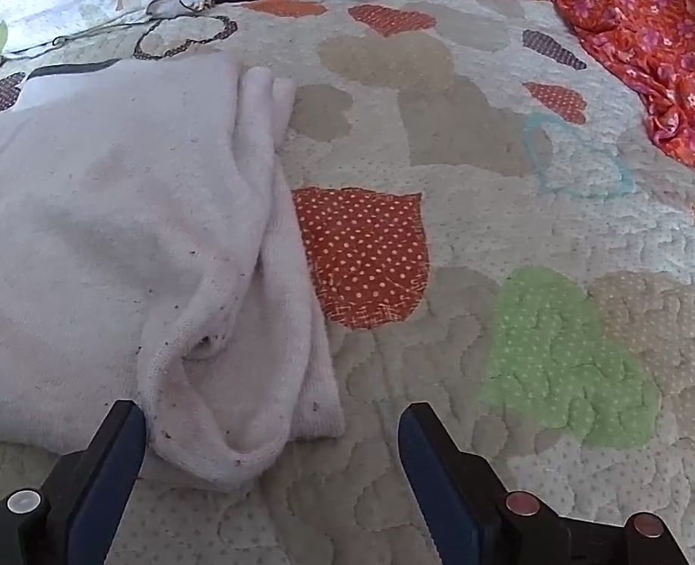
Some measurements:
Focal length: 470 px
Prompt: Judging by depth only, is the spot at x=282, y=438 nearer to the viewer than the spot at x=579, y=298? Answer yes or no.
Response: Yes.

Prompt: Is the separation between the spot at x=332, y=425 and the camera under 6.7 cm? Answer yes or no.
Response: No.

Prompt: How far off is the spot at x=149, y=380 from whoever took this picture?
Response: Looks like 12.4 cm.

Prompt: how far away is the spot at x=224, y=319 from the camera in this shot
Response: 14.5 cm from the camera.

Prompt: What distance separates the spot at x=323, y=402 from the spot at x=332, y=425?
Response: It's about 0.8 cm.

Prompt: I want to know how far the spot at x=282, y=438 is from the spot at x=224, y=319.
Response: Roughly 4.2 cm.

